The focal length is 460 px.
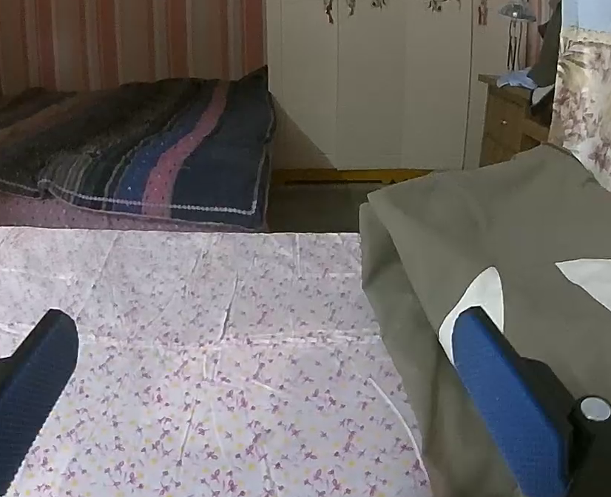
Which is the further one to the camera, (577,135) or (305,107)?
(305,107)

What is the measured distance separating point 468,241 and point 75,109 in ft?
7.752

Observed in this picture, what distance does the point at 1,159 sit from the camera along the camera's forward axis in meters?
1.350

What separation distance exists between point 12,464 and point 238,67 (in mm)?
3154

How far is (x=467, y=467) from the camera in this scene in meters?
0.203

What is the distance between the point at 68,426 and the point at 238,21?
301.4cm

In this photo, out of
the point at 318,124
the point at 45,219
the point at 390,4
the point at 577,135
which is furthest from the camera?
the point at 318,124

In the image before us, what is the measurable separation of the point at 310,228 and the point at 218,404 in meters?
1.890

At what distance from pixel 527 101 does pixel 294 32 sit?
4.421 ft

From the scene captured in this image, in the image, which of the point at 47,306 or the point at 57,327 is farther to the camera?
the point at 47,306

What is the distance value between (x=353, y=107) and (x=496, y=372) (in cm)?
257.2

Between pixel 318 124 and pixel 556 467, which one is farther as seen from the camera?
pixel 318 124

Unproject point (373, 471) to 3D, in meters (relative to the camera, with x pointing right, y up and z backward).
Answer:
(0.041, -0.128, -0.237)

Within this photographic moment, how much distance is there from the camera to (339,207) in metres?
2.390

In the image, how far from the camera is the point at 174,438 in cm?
25.4

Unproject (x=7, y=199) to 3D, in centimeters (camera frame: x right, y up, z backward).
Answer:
(-92.9, 12.7, -120.4)

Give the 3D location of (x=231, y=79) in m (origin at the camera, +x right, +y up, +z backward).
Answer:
(-0.496, 1.149, -2.946)

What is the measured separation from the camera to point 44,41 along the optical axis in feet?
8.920

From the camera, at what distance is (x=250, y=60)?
2.903m

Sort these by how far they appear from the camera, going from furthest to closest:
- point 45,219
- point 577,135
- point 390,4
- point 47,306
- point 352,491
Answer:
point 390,4 → point 45,219 → point 577,135 → point 47,306 → point 352,491

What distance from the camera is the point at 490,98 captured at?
188.6 cm

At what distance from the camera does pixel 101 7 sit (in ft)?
8.699

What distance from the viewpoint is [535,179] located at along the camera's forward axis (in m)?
0.400
